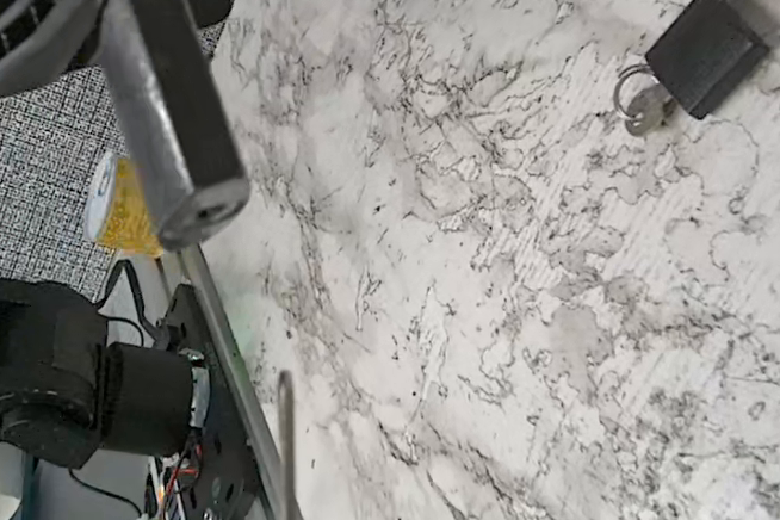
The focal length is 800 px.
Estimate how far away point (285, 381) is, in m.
0.430
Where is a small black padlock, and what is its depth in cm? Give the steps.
Location: (705, 50)
Opposite edges: (687, 5), (767, 50)
Apparent size = √((767 − 687)² + (50 − 5)²) = 92 px
Real size ≈ 3.0 cm
Distance = focal length × real size / apparent size = 800 × 3.0 / 92 = 26.1 cm
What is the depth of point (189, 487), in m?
0.495
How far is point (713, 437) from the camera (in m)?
0.227
